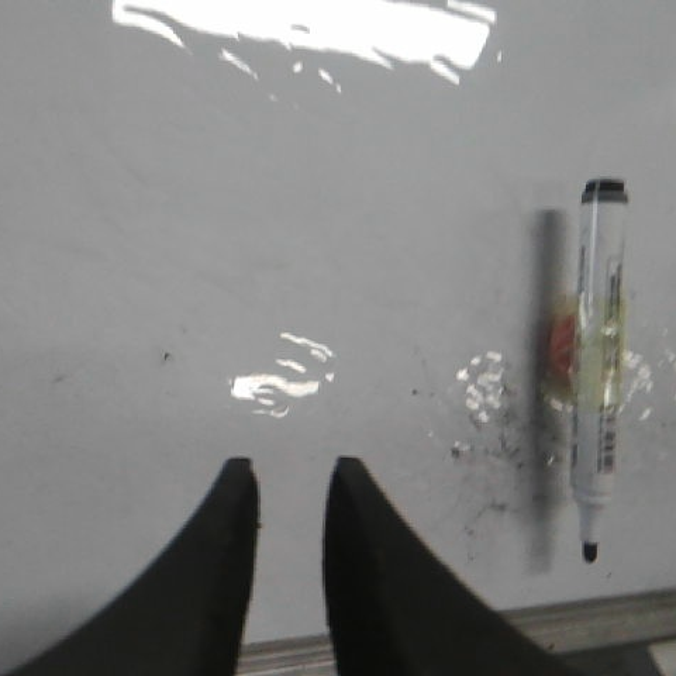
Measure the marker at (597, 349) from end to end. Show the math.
Real span ~ 14.2 cm
Edge pixels: (589, 562), (605, 179)
Apparent span = sqrt((605 - 589)**2 + (562 - 179)**2) = 383 px
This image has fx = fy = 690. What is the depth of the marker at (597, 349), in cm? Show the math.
Depth = focal length * real span / apparent span = 690 * 14.2 / 383 = 25.6 cm
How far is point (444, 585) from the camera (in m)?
0.078
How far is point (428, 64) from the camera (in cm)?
24.2
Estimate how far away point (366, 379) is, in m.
0.237
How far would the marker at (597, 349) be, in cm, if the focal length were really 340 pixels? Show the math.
Depth = focal length * real span / apparent span = 340 * 14.2 / 383 = 12.6 cm
